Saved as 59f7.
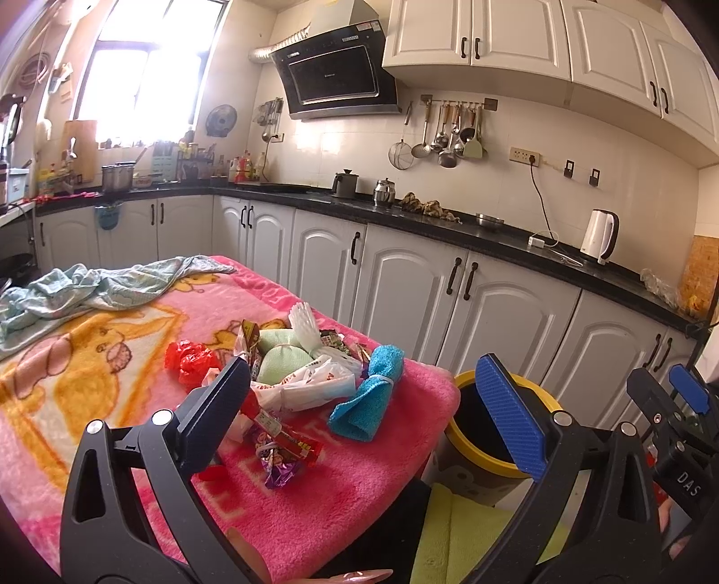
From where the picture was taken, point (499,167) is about 1160 mm away.
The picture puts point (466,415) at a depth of 524 mm.
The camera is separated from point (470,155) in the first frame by 1161 mm.
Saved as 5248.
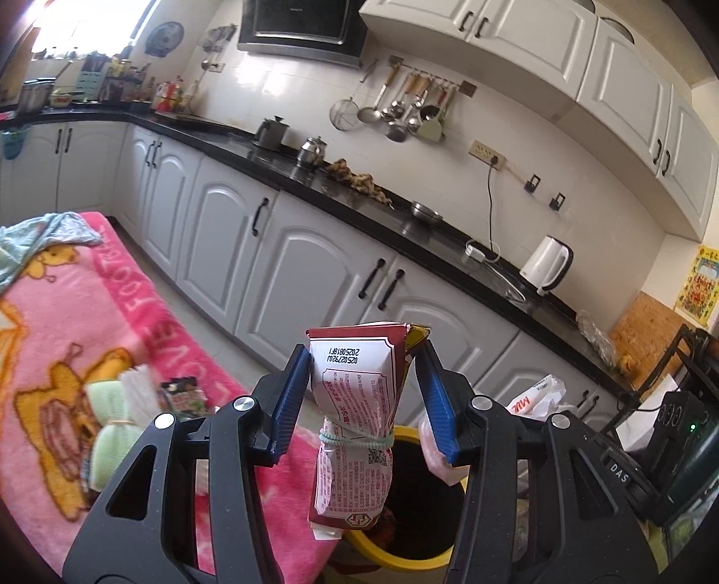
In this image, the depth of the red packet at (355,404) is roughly 95 mm.
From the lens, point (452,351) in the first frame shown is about 929 mm away.
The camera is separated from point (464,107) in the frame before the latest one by 1166 mm.
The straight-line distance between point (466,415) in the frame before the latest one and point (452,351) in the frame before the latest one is 420 mm.
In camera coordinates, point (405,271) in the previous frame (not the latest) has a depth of 971 mm.
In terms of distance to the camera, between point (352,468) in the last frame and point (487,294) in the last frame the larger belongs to point (487,294) in the last frame.
